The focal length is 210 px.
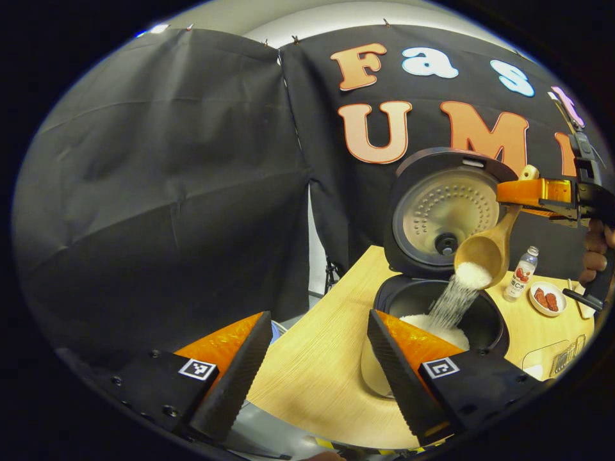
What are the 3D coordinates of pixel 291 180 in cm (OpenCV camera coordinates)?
(-7.7, -27.1, 95.7)

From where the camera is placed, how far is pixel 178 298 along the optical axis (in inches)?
21.18

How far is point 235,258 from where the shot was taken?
734mm

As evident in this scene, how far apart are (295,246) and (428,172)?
923mm

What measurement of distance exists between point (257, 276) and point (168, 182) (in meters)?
0.581

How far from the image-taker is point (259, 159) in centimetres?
77.8

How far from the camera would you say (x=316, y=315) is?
47.2cm

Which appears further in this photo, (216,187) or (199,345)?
(216,187)

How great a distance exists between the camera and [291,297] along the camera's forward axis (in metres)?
1.214

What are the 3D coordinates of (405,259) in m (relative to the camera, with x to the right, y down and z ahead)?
(0.176, 0.059, 0.334)

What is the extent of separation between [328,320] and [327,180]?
806mm

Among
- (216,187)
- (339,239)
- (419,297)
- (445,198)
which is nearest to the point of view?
(445,198)

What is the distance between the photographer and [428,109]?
0.550 metres

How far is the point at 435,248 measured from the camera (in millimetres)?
306

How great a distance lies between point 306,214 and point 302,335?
80.7 cm

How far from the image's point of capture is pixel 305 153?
3.357ft

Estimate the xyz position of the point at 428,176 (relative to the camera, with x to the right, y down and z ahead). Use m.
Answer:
(0.166, -0.085, 0.238)

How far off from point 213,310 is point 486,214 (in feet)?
2.831

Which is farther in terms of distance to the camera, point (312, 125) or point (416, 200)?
point (312, 125)

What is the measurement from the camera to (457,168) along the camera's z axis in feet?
0.679

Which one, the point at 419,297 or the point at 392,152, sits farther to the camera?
the point at 392,152

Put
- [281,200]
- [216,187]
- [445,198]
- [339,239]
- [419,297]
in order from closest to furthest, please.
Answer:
[445,198]
[419,297]
[216,187]
[281,200]
[339,239]

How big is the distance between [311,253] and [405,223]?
3.260 ft
